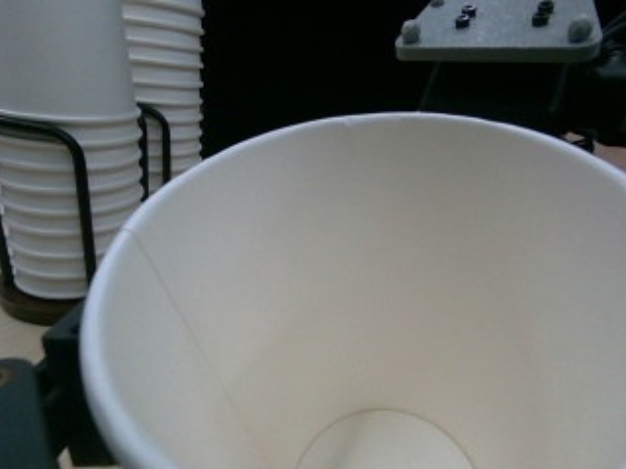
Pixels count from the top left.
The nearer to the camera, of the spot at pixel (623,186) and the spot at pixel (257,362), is the spot at pixel (623,186).
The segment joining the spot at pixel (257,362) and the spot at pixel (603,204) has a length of 78 millimetres.
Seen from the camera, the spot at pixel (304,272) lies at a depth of 103 millimetres.
